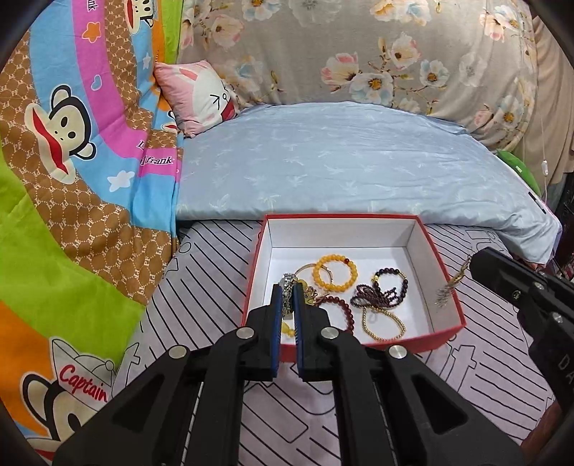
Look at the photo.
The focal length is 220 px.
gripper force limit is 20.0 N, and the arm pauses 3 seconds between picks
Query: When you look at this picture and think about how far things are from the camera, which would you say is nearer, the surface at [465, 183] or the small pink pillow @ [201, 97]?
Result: surface at [465, 183]
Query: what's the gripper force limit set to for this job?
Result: the gripper force limit is 20.0 N.
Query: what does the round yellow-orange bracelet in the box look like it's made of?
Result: it seems to be made of beads strung together in a loop.
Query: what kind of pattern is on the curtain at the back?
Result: it has a floral pattern with big pale flowers on a beige background.
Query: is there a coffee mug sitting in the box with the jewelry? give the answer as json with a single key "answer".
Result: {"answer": "no"}
